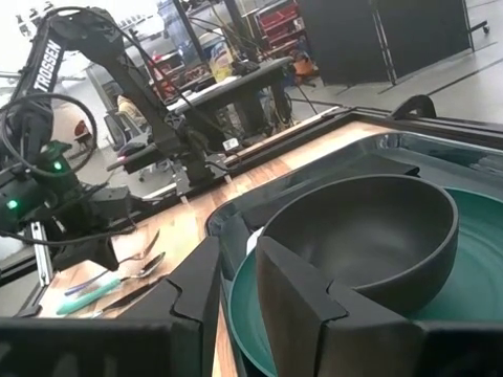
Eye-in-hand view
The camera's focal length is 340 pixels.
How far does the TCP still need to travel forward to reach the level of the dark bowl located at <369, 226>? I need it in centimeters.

19.6

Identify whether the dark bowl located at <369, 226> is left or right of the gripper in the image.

right

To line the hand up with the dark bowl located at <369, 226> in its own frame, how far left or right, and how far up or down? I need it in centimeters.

right 14.7, down 9.1

